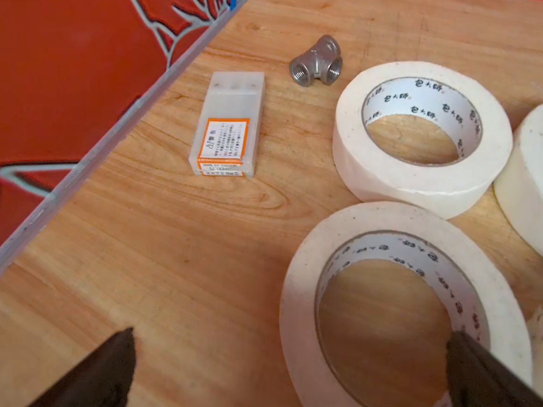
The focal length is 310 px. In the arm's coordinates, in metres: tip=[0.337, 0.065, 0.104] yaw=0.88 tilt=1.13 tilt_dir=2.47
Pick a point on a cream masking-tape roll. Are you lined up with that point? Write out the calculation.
Cream masking-tape roll: at (415, 88)
Going straight down, the gripper lands at: (290, 372)
Gap right in the image ≈ 0.102 m
Gap up in the image ≈ 0.179 m
Image right, in the arm's axes = (cos(yaw), sin(yaw)) = (cos(0.88), sin(0.88)) = (0.637, 0.771)
Image up, in the arm's axes = (-sin(yaw), cos(yaw)) = (-0.771, 0.637)
Move = gap right × image right + gap up × image up = 0.102 × (0.637, 0.771) + 0.179 × (-0.771, 0.637) = (-0.073, 0.193) m
Goal = tip + move = (0.337, 0.065) + (-0.073, 0.193) = (0.264, 0.258) m
Length of the move = √((-0.073)² + 0.193²) = 0.206 m
Lined up (within 0.02 m)? 0.206 ≥ 0.02, so no
